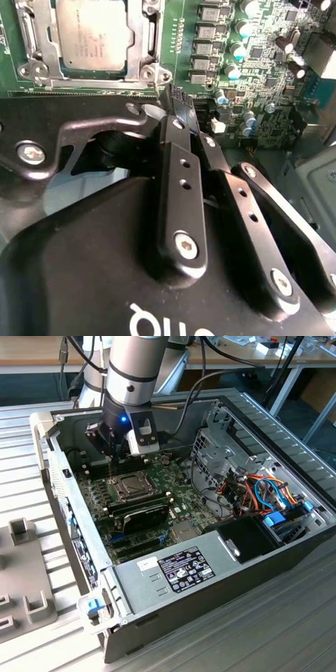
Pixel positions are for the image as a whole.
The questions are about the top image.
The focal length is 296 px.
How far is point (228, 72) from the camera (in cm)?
19.7
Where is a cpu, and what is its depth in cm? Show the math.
Position in the image: (92, 34)
Edge pixels: (58, 33), (133, 33)
Size in pixels = 133 - 58 = 75 px
Physical size ≈ 4.4 cm
Distance from the camera = focal length × physical size / size in pixels = 296 × 4.4 / 75 = 17.4 cm
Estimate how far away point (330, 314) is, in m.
0.084
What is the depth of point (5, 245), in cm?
6.5
